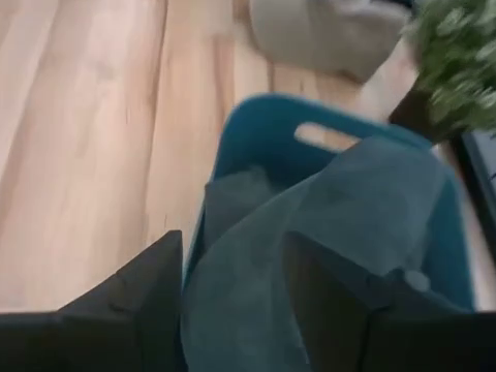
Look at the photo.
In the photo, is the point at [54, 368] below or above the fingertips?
below
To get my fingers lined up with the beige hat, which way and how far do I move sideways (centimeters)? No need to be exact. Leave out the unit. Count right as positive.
+15
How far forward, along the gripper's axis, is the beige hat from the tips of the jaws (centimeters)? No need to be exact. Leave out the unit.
37
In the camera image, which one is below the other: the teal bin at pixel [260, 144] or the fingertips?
the fingertips
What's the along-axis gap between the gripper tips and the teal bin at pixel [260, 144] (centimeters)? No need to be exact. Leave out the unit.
20
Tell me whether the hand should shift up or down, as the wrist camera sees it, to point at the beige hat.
up
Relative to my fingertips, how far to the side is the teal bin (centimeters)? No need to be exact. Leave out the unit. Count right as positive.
+4
